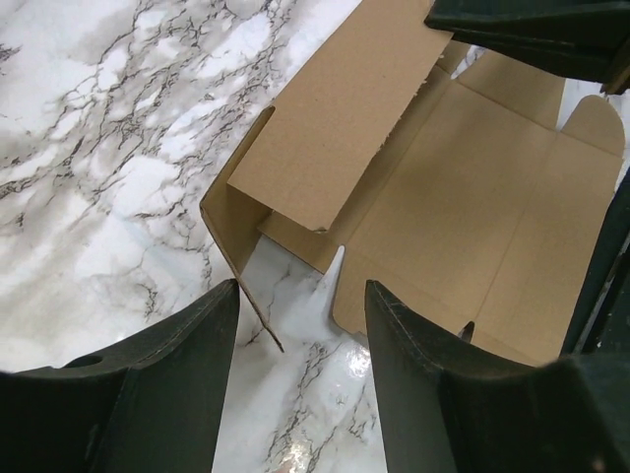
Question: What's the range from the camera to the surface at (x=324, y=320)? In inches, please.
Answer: Roughly 9.0 inches.

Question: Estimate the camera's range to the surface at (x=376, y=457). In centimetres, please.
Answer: Roughly 21.4 centimetres.

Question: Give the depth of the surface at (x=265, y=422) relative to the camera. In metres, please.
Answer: Roughly 0.207 metres.

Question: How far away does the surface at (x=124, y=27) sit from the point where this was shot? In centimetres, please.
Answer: Roughly 25.8 centimetres.

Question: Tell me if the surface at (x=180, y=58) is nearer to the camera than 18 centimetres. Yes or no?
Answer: No.

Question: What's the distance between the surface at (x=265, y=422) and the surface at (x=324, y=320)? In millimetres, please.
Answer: Roughly 64 millimetres.

